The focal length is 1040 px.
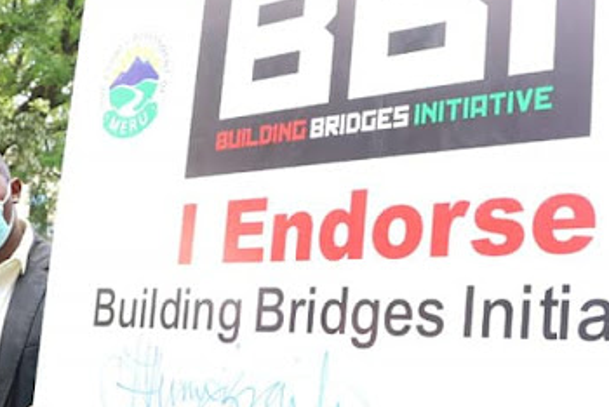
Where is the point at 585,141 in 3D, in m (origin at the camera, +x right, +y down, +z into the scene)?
(0.39, -0.08, 1.43)

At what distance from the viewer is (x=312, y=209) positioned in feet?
5.67

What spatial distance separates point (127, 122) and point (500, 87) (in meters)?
0.85

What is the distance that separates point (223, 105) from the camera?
1.91 metres

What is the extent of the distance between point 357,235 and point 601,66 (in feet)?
1.50

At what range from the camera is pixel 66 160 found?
85.8 inches

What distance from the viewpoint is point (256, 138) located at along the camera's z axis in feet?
6.04

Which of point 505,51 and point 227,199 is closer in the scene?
point 505,51

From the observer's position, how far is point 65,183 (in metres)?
2.18

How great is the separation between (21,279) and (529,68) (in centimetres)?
191

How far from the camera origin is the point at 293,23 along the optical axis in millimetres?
1833

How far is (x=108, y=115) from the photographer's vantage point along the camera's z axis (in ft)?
7.00

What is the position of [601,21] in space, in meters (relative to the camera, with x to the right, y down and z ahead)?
(0.41, -0.25, 1.45)

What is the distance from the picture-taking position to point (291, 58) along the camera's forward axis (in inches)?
71.6

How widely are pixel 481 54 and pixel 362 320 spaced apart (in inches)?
17.5

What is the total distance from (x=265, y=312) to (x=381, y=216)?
10.7 inches

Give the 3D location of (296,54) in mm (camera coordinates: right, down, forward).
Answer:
(-14, -257, 1811)

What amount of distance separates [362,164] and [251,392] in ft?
1.38

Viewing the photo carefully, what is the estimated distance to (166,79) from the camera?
2.03m
